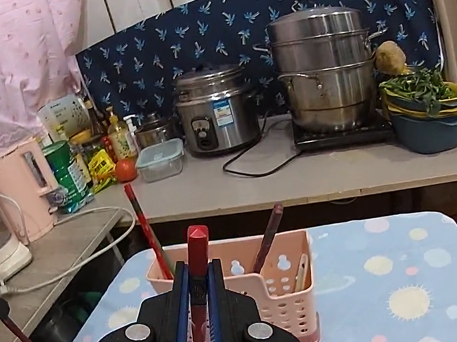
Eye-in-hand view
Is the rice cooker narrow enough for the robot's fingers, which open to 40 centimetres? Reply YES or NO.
YES

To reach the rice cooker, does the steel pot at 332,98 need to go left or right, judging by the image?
Left

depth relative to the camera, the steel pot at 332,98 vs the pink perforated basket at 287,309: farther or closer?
Farther

